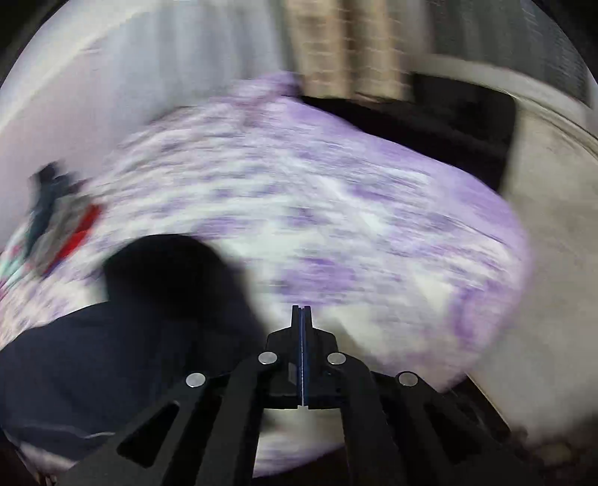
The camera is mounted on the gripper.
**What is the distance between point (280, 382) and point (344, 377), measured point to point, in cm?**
Just about 2.2 cm.

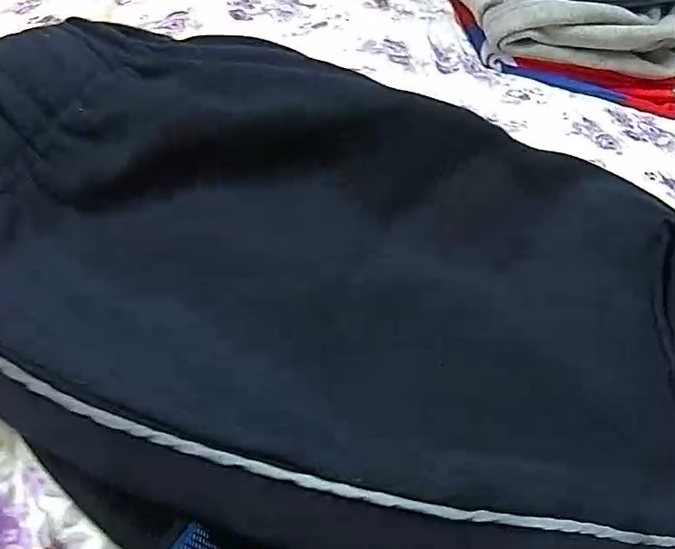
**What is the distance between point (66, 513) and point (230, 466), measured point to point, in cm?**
Just about 4.9 cm.

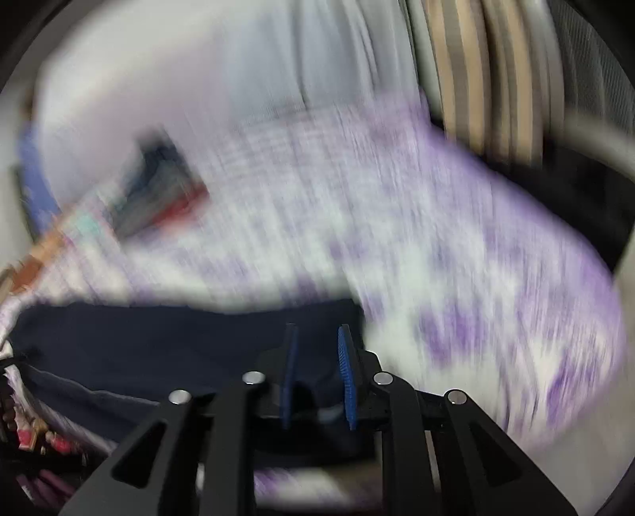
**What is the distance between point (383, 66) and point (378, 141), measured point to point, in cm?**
Just about 36.2 cm.

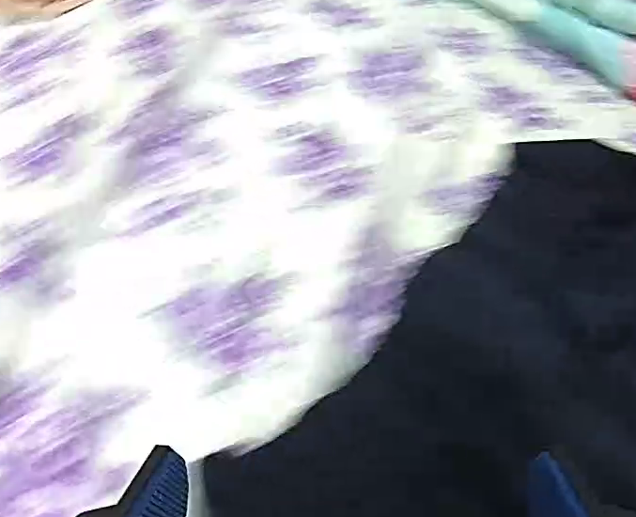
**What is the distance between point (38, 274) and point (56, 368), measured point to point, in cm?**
Just about 4.4 cm.

